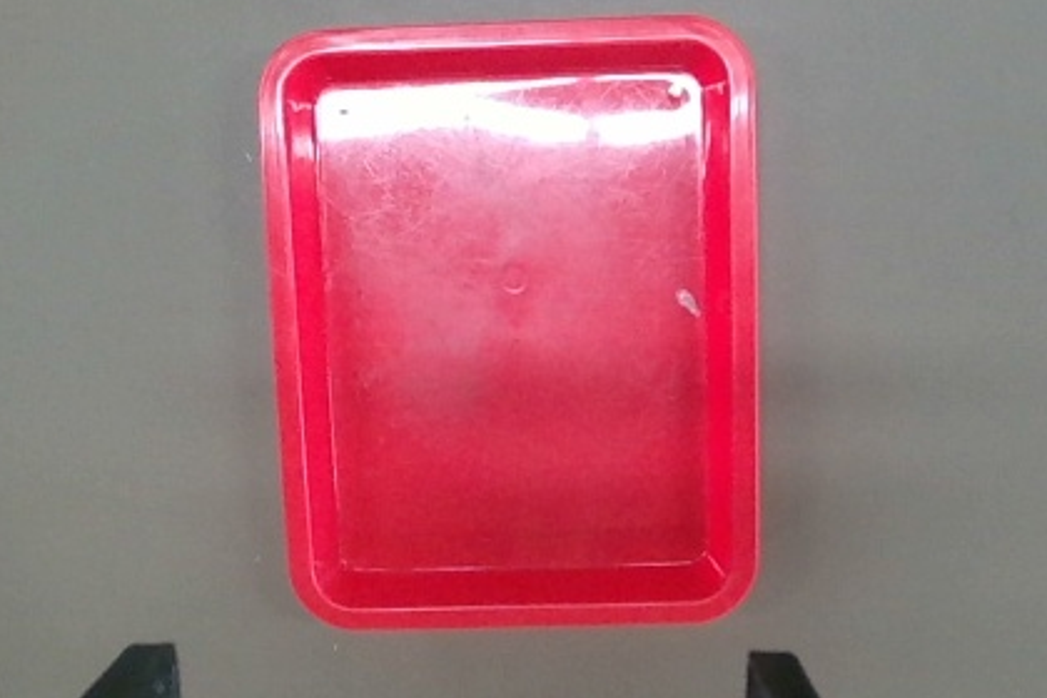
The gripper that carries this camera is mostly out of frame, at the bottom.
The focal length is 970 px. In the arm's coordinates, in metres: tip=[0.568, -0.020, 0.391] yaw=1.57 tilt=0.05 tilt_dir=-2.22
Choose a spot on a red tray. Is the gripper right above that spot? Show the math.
Red tray: pixel (512, 208)
Where the gripper would land: (540, 368)
Error right in the picture ≈ -0.015 m
Error up in the picture ≈ 0.092 m
Picture right, in the arm's axes = (cos(yaw), sin(yaw)) = (cos(1.57), sin(1.57)) = (0.001, 1.000)
Picture up, in the arm's axes = (-sin(yaw), cos(yaw)) = (-1.000, 0.001)
Move = error right · picture right + error up · picture up = -0.015 · (0.001, 1.000) + 0.092 · (-1.000, 0.001) = (-0.092, -0.015) m
New position = tip + move = (0.568, -0.020) + (-0.092, -0.015) = (0.476, -0.035) m
Distance to move = √((-0.092)² + (-0.015)²) = 0.093 m
Lined up (within 0.02 m)? 0.093 ≥ 0.02, so no
